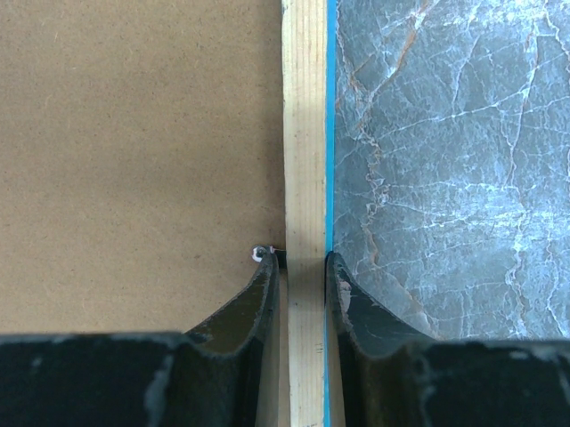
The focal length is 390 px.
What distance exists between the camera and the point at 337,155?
144mm

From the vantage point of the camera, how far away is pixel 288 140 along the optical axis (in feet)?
0.428

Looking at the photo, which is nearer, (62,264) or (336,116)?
(336,116)

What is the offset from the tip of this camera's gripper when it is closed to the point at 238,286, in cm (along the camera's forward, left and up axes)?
(1.0, 2.7, -1.1)

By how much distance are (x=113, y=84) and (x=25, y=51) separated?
0.119 ft

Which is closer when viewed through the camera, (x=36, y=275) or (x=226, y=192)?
(x=226, y=192)

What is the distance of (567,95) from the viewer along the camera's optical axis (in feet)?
0.396

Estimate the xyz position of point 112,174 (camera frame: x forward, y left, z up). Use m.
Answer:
(0.155, 0.067, 0.015)

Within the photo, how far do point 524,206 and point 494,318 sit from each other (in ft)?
0.152

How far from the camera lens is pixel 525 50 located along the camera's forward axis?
12.0cm

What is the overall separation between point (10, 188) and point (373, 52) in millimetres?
155

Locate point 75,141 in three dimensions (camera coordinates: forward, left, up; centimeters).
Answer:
(15.4, 8.1, 2.8)

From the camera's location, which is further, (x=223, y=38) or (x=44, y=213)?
(x=44, y=213)

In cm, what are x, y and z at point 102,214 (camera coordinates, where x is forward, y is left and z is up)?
(16.1, 7.4, -0.1)

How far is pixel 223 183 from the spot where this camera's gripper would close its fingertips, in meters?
0.043

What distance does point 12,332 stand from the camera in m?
0.194

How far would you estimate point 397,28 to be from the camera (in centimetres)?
12.7

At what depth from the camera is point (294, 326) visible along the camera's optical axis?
0.484 feet

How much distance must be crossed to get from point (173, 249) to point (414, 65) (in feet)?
0.378

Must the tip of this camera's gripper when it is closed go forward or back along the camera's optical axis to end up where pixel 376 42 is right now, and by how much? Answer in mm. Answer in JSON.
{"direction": "back", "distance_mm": 19}

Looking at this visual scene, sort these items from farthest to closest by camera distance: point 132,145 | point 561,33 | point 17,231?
point 17,231
point 132,145
point 561,33

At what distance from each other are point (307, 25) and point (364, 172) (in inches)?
2.13

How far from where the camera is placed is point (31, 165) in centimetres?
16.1

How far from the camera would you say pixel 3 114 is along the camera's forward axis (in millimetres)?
157

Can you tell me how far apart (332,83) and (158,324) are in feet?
0.404

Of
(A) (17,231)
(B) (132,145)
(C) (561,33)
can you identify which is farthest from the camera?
(A) (17,231)

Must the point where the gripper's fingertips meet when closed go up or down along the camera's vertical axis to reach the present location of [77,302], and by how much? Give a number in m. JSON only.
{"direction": "down", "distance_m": 0.021}
